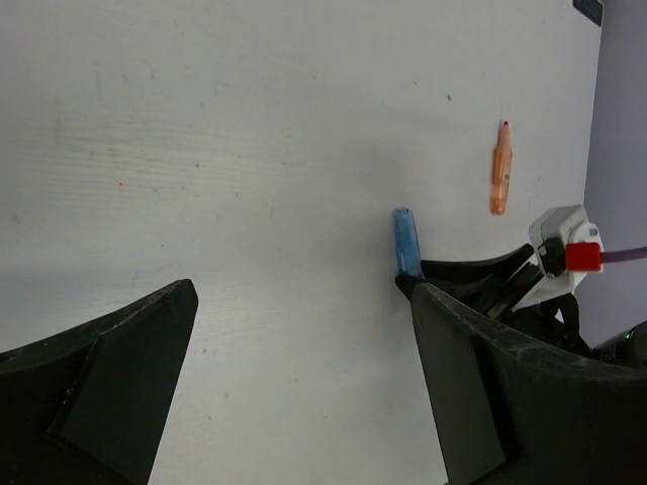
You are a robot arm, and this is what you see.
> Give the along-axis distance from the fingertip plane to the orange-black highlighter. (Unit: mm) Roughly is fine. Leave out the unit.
307
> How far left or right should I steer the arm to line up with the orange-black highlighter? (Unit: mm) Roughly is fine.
right: 234
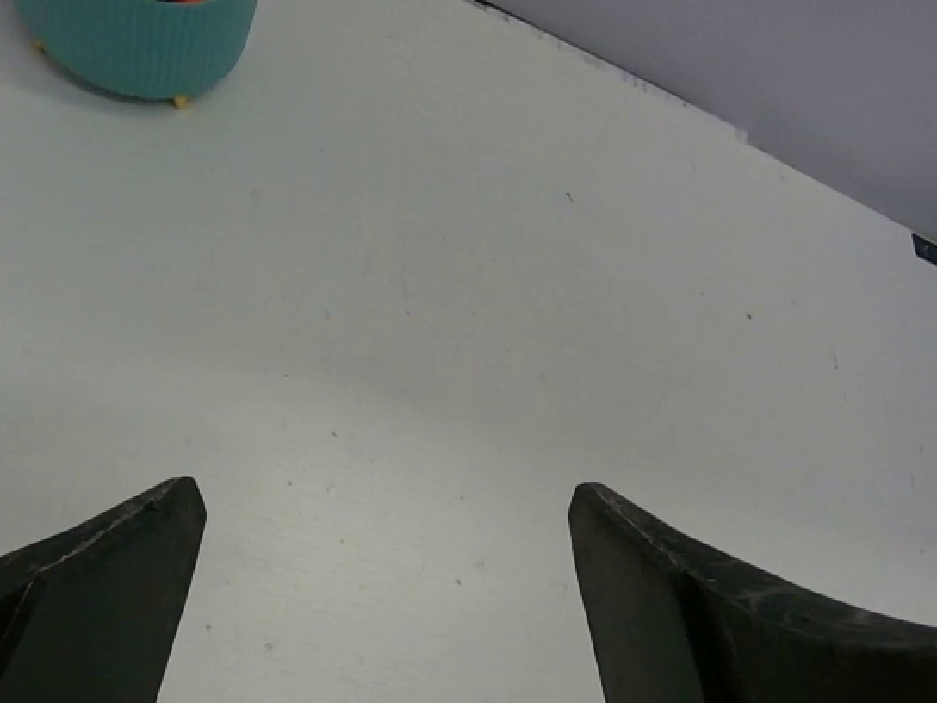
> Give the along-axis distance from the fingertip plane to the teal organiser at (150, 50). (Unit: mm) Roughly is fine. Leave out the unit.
334
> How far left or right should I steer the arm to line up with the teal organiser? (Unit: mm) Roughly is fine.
left: 148
